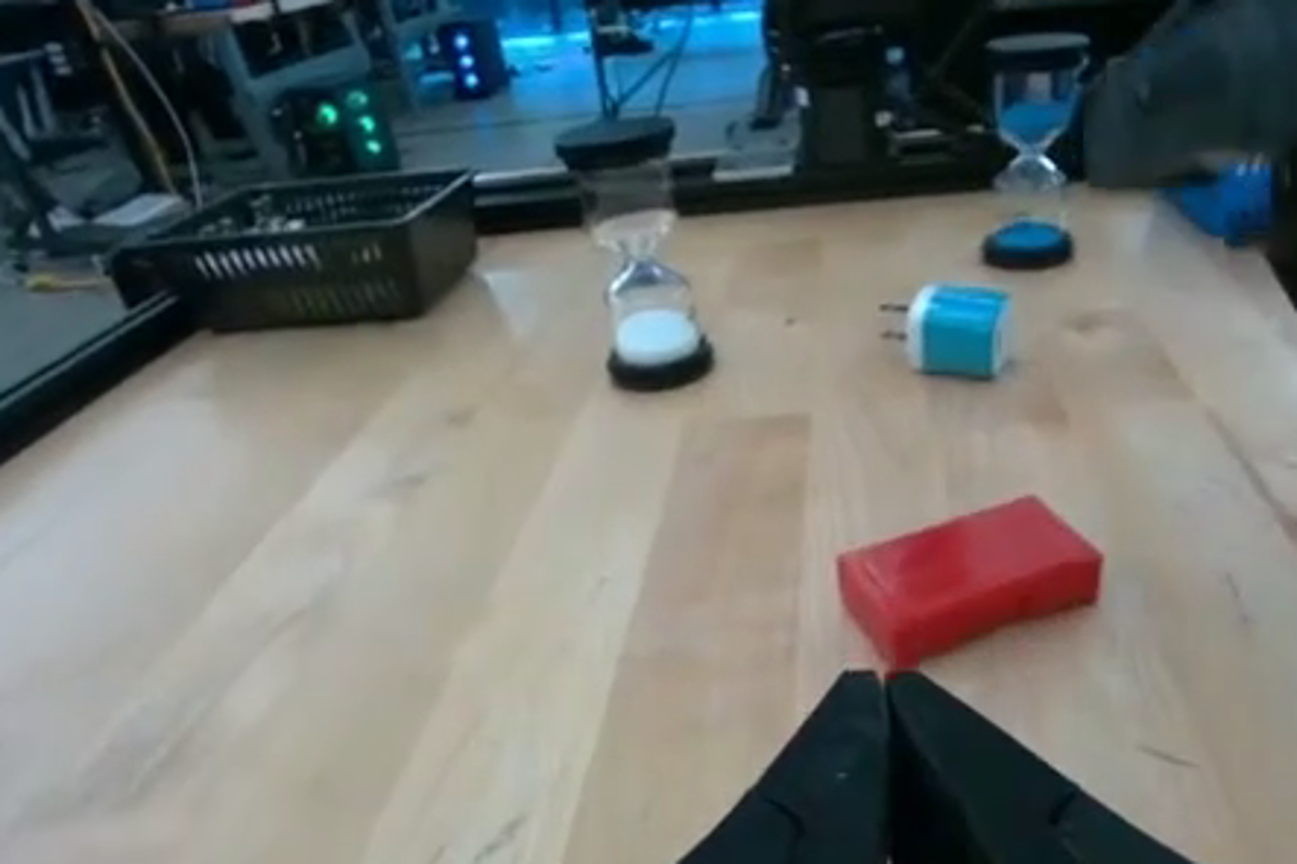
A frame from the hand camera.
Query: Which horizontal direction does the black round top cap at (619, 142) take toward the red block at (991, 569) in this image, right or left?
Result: Right.
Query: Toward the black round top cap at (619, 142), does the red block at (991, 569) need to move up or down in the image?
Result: Up.
